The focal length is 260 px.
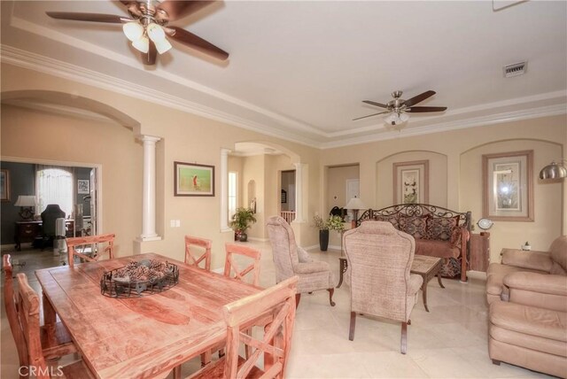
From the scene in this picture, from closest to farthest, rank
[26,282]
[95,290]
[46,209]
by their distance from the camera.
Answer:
[26,282] < [95,290] < [46,209]

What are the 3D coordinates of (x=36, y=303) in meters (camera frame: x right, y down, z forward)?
(-1.05, 0.48, 1.10)

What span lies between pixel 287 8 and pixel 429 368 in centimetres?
329

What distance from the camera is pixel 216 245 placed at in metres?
4.66

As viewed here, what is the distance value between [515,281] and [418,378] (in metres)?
1.30

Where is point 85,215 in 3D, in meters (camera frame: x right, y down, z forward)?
(-6.07, 0.80, 7.93)

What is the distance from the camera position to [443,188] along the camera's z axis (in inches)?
222

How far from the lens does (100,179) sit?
4742 millimetres

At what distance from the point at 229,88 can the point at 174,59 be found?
94 centimetres

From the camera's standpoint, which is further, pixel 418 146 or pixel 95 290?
pixel 418 146

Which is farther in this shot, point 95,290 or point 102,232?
point 102,232

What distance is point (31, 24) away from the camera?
240cm

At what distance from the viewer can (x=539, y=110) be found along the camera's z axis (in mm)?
4441

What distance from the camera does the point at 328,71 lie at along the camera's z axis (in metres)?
3.37

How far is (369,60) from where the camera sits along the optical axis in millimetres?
3107

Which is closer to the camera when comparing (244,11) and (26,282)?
(26,282)

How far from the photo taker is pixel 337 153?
7020 millimetres

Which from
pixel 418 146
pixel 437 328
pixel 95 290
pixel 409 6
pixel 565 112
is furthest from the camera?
pixel 418 146

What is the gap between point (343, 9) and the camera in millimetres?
2246

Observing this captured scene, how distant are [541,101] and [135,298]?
6.03 metres

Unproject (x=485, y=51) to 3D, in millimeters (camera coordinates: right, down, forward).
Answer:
(2272, -1553, 2916)

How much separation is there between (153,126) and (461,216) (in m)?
5.74

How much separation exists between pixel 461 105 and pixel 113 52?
533 cm
